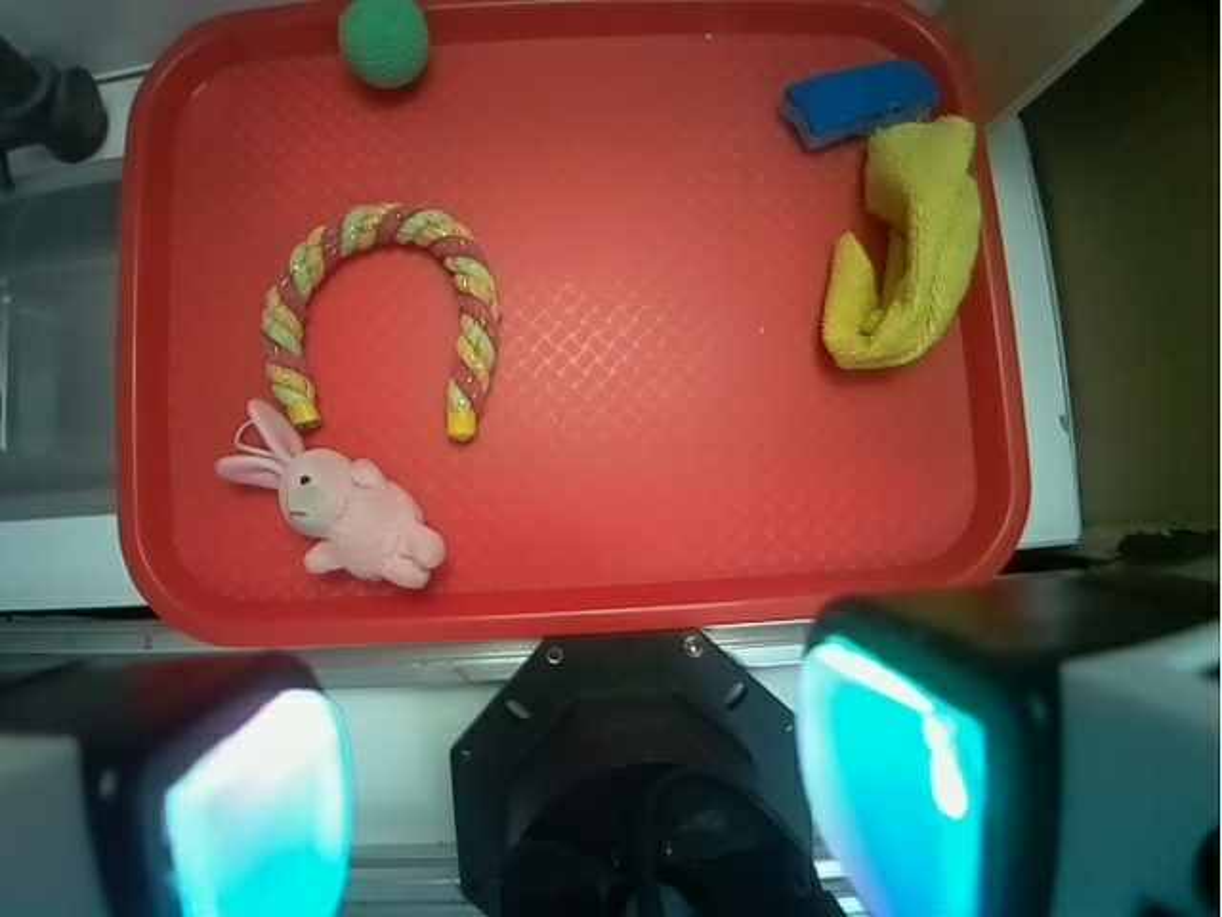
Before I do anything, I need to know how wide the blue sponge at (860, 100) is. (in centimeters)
3.2 centimeters

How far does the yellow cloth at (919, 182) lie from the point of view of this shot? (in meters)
0.256 meters

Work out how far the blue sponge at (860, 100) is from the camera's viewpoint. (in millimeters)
289 millimeters

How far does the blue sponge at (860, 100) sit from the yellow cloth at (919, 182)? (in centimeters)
6.5 centimeters

